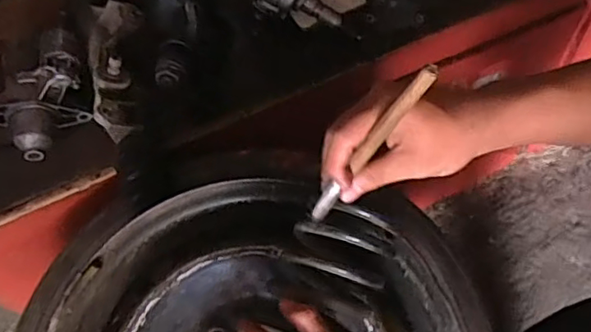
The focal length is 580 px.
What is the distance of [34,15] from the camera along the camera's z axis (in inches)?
36.73

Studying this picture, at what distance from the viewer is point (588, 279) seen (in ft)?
4.279

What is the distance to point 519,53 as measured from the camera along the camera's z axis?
993 millimetres

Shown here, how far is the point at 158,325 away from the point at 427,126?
12.45 inches

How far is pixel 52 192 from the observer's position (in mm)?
786

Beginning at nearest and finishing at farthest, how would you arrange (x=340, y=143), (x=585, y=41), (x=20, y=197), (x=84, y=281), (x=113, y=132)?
(x=340, y=143) < (x=84, y=281) < (x=113, y=132) < (x=20, y=197) < (x=585, y=41)

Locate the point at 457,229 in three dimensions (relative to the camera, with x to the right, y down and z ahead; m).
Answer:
(0.403, 0.159, 1.410)

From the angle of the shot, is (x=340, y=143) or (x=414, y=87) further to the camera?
(x=340, y=143)

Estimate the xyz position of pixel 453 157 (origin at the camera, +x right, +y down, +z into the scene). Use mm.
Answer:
(113, -6, 405)

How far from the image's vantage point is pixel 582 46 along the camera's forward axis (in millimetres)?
1088

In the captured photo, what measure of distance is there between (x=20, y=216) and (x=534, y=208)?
1173 millimetres

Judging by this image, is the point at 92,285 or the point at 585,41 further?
the point at 585,41

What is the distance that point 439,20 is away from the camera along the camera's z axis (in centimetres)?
85.8

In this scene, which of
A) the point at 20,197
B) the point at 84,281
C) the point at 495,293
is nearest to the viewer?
the point at 84,281

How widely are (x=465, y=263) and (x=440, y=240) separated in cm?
67.8

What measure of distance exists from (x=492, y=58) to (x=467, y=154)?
636 mm

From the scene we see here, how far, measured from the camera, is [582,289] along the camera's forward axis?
1.293 meters

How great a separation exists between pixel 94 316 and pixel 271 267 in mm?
175

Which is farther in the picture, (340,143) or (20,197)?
(20,197)

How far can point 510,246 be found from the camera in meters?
1.364

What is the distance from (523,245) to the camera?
4.467ft

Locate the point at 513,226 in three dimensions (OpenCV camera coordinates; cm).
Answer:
(54.7, 15.2, 141.6)

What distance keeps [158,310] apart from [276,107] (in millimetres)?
360
